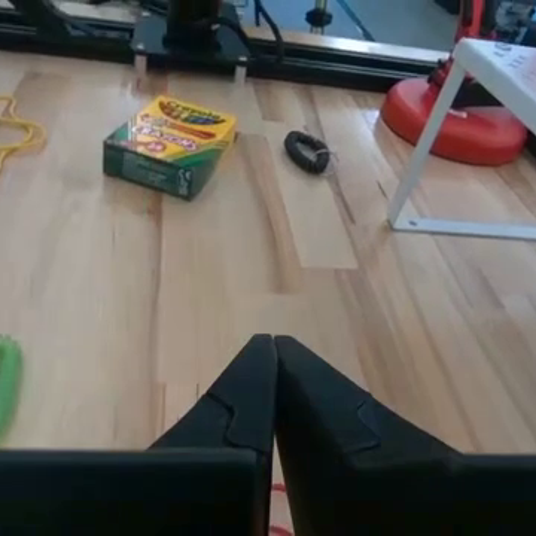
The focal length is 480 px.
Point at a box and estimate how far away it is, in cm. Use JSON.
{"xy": [164, 149], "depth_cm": 35.3}
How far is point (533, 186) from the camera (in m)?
0.460
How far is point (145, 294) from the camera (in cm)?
28.6
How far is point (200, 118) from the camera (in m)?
0.397
